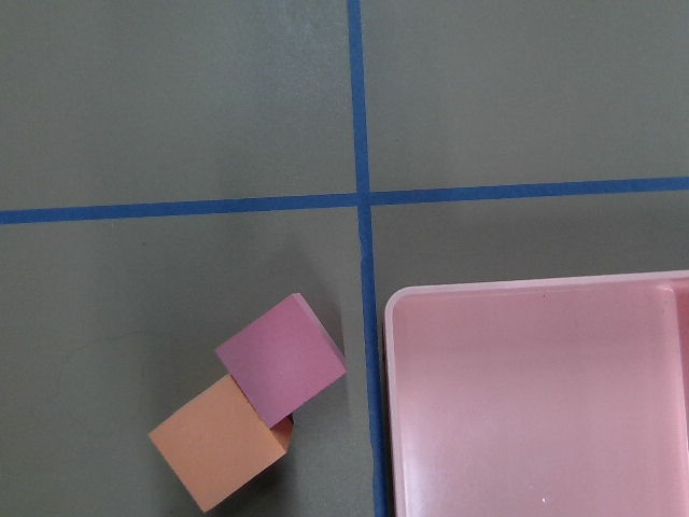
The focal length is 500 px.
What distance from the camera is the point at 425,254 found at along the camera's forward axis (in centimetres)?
40.5

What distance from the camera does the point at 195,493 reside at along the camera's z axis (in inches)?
12.05

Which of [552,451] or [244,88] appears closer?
[552,451]

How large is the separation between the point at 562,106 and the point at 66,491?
49.5 cm

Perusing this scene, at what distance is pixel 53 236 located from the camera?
0.396 meters

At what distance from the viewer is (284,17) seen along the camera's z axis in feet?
1.376

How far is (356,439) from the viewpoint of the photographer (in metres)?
0.382

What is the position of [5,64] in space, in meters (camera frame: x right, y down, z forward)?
(-0.285, -0.162, 0.415)

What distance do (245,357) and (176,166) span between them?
0.184 meters

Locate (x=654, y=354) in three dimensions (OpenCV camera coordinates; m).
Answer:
(0.243, 0.077, 0.389)

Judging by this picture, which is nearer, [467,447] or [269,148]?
[467,447]

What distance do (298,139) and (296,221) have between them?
69 mm

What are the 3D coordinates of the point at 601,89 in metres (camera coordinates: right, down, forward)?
(0.214, -0.139, 0.414)

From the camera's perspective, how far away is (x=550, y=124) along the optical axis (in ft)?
1.354

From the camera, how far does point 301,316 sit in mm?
312

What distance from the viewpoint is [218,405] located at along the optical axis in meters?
0.311

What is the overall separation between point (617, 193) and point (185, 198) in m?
0.351

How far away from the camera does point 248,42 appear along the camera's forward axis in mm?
419

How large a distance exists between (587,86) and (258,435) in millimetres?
375

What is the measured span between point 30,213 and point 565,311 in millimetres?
431
